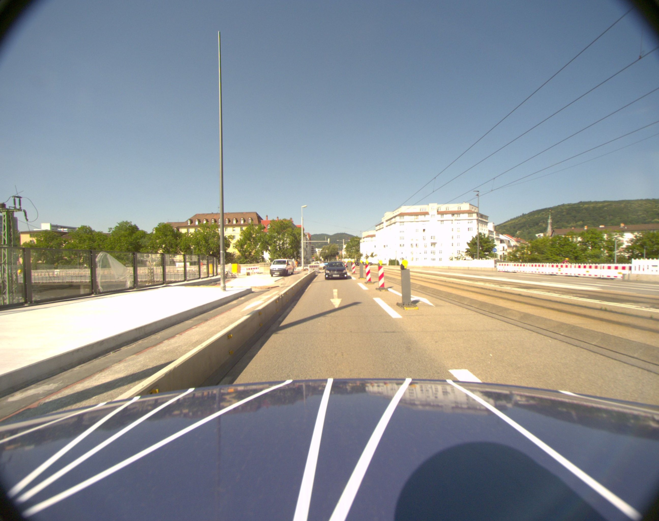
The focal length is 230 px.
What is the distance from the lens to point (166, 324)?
236 inches

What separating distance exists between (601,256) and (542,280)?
71.5 metres

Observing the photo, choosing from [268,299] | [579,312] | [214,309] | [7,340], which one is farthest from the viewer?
[268,299]

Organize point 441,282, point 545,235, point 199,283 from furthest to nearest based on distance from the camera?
point 545,235, point 199,283, point 441,282

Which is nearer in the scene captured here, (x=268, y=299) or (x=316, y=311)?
(x=316, y=311)

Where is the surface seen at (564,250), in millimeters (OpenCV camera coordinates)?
(61984, -3394, 61270)

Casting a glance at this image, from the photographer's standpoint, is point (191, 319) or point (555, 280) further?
point (555, 280)

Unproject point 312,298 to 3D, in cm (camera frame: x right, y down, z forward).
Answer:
(-82, 155, 1018)

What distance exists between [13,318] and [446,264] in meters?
45.0

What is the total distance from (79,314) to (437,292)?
1234 centimetres

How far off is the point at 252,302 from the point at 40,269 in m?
101

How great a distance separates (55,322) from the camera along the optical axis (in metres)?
5.89

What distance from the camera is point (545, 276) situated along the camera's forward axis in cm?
2036

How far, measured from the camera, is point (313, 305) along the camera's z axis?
8.57 m

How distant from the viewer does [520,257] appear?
68.8 meters

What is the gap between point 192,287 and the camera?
48.5ft

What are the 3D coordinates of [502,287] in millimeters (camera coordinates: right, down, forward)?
(8343, 1163, 11254)

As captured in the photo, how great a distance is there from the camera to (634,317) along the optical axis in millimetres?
5344

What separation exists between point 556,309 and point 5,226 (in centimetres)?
2877

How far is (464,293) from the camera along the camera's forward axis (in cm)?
960

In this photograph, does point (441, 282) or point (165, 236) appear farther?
point (165, 236)

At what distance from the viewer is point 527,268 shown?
2388cm

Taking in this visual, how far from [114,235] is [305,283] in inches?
3813
